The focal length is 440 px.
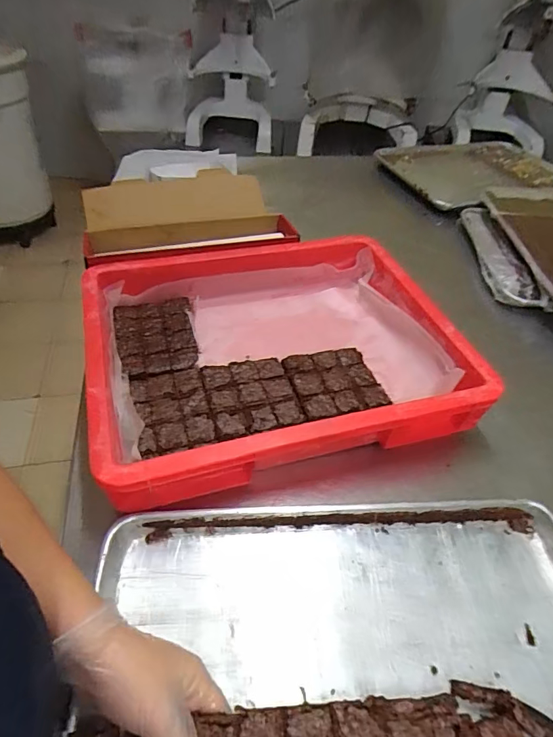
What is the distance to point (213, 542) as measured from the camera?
42.9cm

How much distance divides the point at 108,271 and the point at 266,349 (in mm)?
252

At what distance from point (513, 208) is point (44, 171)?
2.44m

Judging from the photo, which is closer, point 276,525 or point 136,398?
point 276,525

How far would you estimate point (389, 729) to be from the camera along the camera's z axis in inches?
12.92

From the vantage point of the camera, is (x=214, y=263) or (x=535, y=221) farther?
(x=535, y=221)

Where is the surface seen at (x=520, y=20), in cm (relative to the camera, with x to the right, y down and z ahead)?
(114.7, -164.3, 209.4)

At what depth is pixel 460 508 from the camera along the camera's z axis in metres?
0.46

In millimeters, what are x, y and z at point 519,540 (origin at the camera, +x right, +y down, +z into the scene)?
(247, 175, 459)

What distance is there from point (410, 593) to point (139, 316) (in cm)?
47.7

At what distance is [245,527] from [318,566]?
0.08 m

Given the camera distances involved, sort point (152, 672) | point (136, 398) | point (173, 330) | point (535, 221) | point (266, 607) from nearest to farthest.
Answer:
point (152, 672)
point (266, 607)
point (136, 398)
point (173, 330)
point (535, 221)

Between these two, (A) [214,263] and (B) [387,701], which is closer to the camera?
(B) [387,701]

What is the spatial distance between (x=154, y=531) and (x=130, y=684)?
149 mm

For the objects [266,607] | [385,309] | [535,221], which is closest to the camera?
[266,607]

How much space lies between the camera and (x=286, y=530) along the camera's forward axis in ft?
1.45

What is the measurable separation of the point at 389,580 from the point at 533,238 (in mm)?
802

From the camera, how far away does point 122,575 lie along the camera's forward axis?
39.9cm

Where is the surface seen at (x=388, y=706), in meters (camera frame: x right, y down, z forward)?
(0.084, 0.254, 0.339)

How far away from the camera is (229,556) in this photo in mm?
420

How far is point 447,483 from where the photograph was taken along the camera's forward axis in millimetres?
515

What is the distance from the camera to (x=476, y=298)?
0.77m

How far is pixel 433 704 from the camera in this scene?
0.34m
